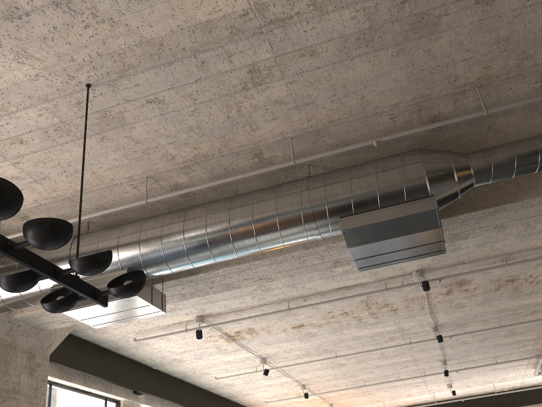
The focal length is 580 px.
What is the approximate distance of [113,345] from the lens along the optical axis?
24.4 ft

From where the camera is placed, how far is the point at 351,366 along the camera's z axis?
977 centimetres

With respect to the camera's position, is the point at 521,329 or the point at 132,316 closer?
the point at 132,316

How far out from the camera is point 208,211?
14.0ft

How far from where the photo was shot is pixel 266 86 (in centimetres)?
363

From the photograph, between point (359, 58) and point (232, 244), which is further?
point (232, 244)

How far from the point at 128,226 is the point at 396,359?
6.53 metres

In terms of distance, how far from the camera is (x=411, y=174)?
3887mm

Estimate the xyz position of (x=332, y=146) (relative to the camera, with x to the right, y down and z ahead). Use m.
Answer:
(0.45, -0.42, 4.26)

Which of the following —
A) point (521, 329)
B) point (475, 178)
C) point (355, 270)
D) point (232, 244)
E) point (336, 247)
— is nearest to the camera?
point (475, 178)

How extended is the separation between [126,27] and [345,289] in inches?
165

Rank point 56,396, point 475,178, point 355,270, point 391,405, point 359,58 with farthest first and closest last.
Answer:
point 391,405 > point 56,396 > point 355,270 > point 475,178 > point 359,58

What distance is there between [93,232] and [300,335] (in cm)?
403

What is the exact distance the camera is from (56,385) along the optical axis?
6773 mm

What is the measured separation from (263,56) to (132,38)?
737 mm

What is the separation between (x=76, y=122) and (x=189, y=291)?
6.59 ft

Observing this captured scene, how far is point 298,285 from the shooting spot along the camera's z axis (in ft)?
20.5

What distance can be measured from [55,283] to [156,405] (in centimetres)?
478

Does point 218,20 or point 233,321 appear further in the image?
point 233,321

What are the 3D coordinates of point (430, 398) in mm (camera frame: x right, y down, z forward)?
(3711, 4533, 13358)

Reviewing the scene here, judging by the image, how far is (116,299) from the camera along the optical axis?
4456 millimetres

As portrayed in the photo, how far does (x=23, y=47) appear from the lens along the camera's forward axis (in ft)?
10.4

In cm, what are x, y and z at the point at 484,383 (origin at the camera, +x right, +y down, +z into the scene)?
(461, 388, 1239)
